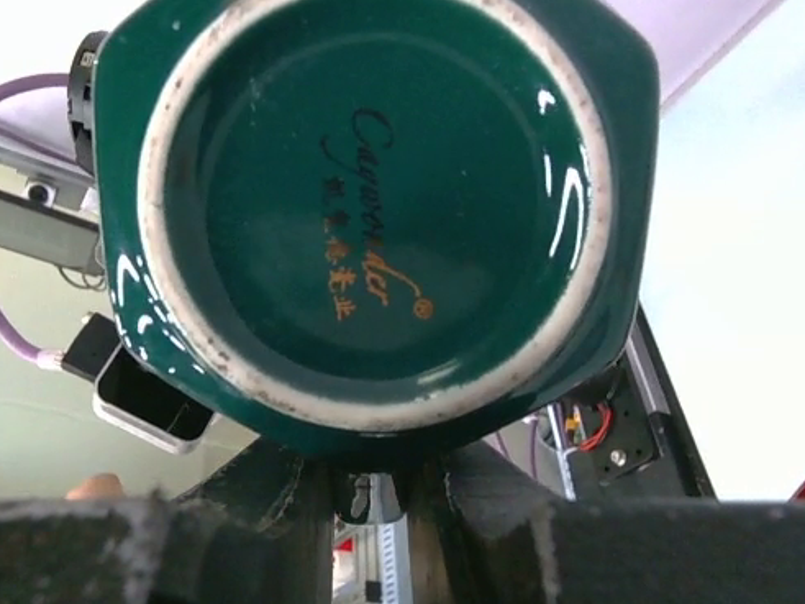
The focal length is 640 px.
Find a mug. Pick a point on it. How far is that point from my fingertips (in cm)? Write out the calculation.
Where the fingertips would meet: at (372, 372), depth ≈ 14.9 cm
Mug: at (376, 127), depth ≈ 8.1 cm
Forward = object depth − fingertip depth = 8.1 − 14.9 = -6.8 cm
Right of the fingertips ≈ 0.1 cm
Down from the fingertips ≈ -3.9 cm
Distance = √(forward² + right² + down²) = √((-6.8)² + 0.1² + (-3.9)²) = 7.8 cm
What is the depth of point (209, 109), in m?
0.08
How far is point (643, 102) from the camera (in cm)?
8.2
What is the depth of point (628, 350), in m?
0.64
